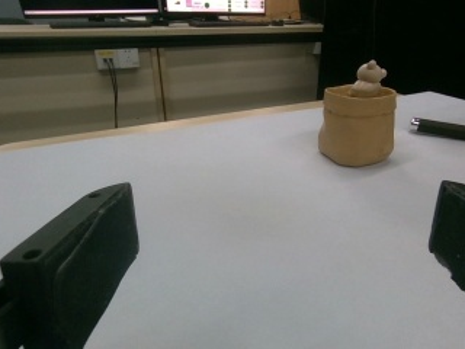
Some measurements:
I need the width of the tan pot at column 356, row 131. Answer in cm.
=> approx. 7.5 cm
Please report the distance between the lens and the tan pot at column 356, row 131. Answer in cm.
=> approx. 32.9 cm
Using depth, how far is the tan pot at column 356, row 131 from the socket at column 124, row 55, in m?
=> approx. 1.279 m
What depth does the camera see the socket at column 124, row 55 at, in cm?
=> approx. 132.9 cm
